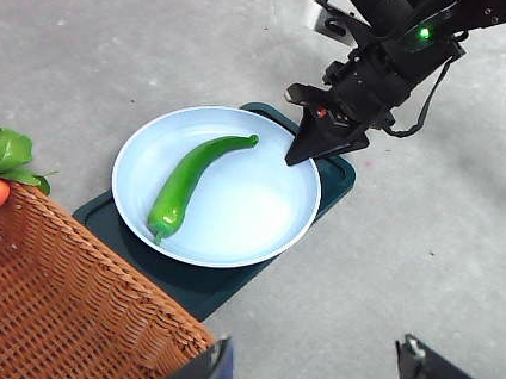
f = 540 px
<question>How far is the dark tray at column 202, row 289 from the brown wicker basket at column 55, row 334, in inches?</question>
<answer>4.8 in.</answer>
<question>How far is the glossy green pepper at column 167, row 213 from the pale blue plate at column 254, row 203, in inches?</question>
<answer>3.8 in.</answer>
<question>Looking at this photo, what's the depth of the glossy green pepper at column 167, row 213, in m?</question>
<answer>0.495 m.</answer>
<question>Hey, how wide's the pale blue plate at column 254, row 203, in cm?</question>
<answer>20.3 cm.</answer>
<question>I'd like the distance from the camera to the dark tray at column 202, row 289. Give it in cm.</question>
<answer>49.0 cm.</answer>
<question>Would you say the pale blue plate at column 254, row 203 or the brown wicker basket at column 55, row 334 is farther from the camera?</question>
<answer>The pale blue plate.</answer>
